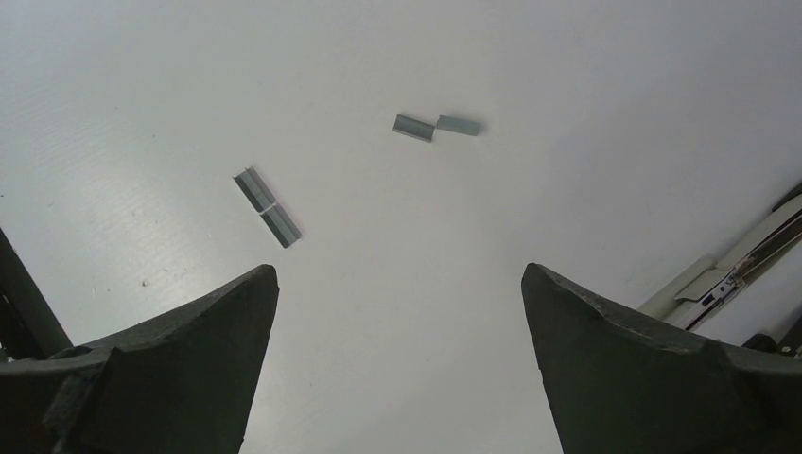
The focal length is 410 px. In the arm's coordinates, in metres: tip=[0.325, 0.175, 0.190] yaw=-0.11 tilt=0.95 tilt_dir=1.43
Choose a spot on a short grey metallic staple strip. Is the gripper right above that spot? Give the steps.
Short grey metallic staple strip: pixel (413, 128)
Going straight down, the gripper lands at: (391, 260)
Offset right in the picture: about 0.017 m
Offset up in the picture: about 0.109 m
Picture right, in the arm's axes = (cos(yaw), sin(yaw)) = (cos(-0.11), sin(-0.11)) = (0.994, -0.110)
Picture up, in the arm's axes = (-sin(yaw), cos(yaw)) = (0.110, 0.994)
Move = offset right * picture right + offset up * picture up = 0.017 * (0.994, -0.110) + 0.109 * (0.110, 0.994) = (0.029, 0.106) m
Goal = tip + move = (0.325, 0.175) + (0.029, 0.106) = (0.354, 0.281) m
Length of the move = sqrt(0.029^2 + 0.106^2) = 0.110 m
Lined up (within 0.02 m)? 0.110 >= 0.02, so no
